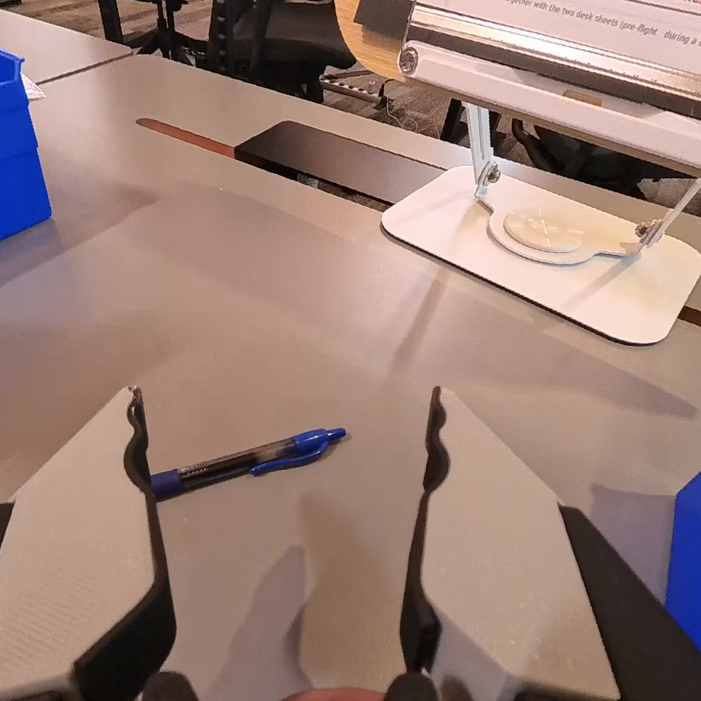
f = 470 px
Seen from the camera, of the surface at (133, 330) and the surface at (564, 653) the further one is the surface at (133, 330).
The range from the camera to the surface at (3, 355) is 0.260 metres.
Of the two, the surface at (322, 288) and the surface at (285, 528), the one nearest the camera is the surface at (285, 528).
The surface at (20, 661) appears at a camera distance of 0.050 metres.
The surface at (528, 378) sits 0.311 metres from the camera.
As the crow flies, the surface at (564, 653) to the surface at (20, 661) is 0.073 metres.
